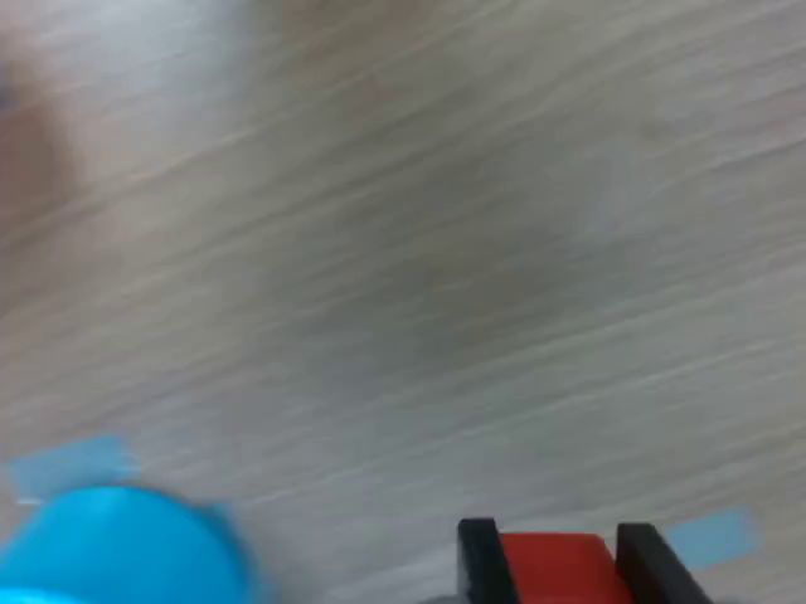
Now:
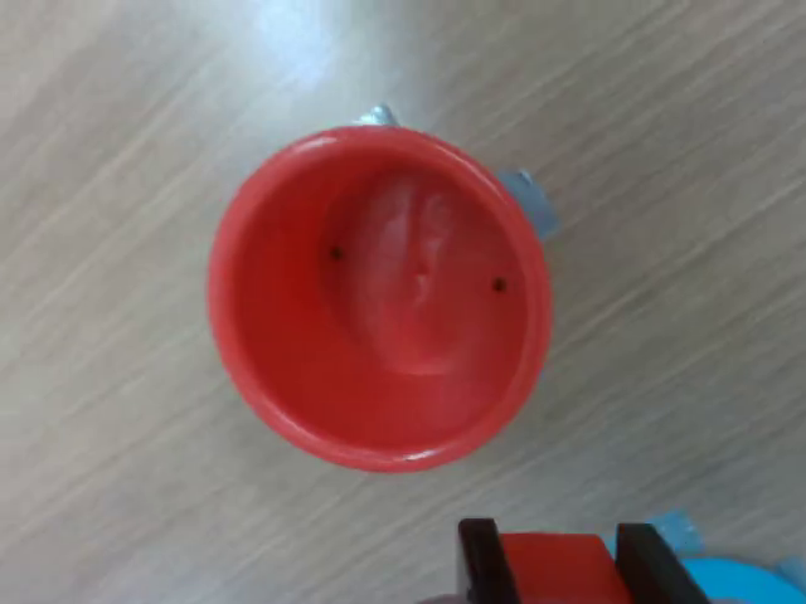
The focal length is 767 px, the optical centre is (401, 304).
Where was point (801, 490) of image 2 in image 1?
[218, 438]
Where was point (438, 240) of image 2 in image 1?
out of view
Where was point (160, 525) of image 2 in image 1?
out of view
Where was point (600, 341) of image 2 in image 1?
[39, 247]
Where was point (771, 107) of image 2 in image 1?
[236, 41]
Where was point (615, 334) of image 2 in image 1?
[55, 243]
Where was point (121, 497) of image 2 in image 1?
out of view
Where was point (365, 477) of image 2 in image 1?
out of view
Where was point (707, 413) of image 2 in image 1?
[139, 345]
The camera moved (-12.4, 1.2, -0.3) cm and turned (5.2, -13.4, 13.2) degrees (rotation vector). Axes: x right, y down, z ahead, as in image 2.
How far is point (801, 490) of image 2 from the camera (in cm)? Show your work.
Same point in image 1: (218, 438)
Lens distortion: small
With the camera's turn undone = (218, 438) rotated by (-5.2, 13.4, -13.2) degrees = (440, 525)
Parallax in x = 440 - 801 = -361 px
Pixels from centre = 440 - 401 = 39 px
Depth = (focal length * move right - pixels from centre * move ahead) / parallax = (767 * (-12.4) - 39 * (-0.3)) / (-361) = (-9510.8 - (-11.7)) / (-361) = -9499.1 / (-361) = 26.3 cm
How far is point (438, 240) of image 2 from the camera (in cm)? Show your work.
Same point in image 1: out of view, so can't triangulate
Depth by eye ~ 26.9 cm
